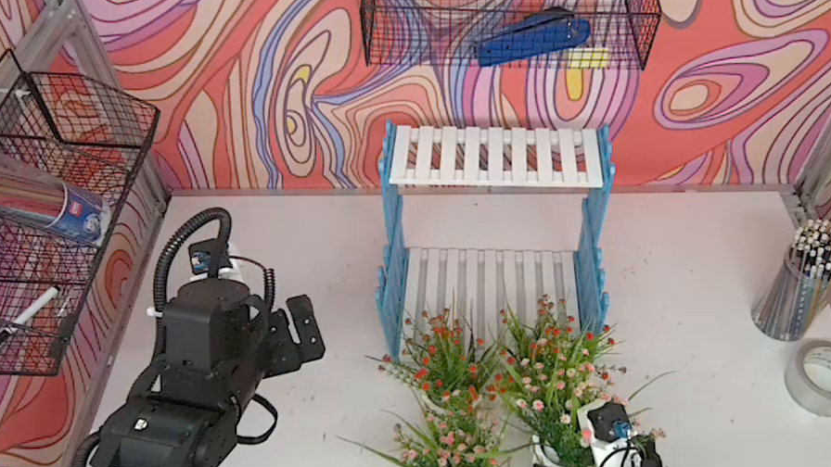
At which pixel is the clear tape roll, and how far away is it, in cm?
(824, 376), 98.5 cm
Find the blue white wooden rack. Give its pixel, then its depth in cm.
(463, 238), 113.5 cm
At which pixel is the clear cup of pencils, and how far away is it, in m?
(820, 251), 0.900 m
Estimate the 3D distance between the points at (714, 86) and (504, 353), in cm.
60.0
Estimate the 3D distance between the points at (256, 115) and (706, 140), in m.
0.77
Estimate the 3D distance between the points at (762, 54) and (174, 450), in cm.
99.9
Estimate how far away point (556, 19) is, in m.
0.89
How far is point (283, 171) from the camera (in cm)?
123.2
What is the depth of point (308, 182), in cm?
124.0
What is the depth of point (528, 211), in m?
1.19
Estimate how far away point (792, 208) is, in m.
1.24
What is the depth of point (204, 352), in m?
0.53
